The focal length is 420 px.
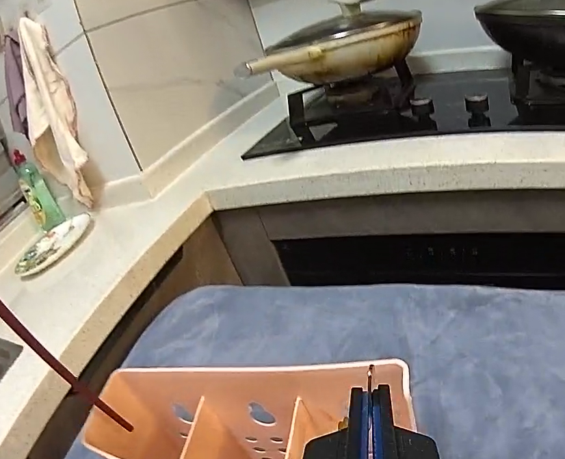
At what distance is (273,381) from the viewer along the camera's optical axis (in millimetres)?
215

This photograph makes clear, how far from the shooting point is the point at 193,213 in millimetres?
708

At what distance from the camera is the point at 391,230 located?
63.7cm

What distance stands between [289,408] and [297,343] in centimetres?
20.3

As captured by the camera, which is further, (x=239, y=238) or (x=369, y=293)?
(x=239, y=238)

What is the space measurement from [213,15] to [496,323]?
38.17 inches

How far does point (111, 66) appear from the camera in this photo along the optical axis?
2.348 feet

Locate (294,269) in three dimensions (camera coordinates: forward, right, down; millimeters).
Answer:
(781, 22, 73)

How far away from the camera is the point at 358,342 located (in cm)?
39.5

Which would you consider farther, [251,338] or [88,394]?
[251,338]

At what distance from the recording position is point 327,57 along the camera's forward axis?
704 mm

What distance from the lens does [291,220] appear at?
70.7 cm

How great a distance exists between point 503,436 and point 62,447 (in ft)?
1.69

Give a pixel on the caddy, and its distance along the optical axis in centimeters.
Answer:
(204,377), 23.0 centimeters

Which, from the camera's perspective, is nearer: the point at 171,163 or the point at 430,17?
the point at 171,163

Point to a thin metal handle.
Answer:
[370, 374]

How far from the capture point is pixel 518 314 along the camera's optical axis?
1.154 feet

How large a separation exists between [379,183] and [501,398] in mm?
364

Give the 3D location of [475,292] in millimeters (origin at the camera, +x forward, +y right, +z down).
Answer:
(396, 196, 61)
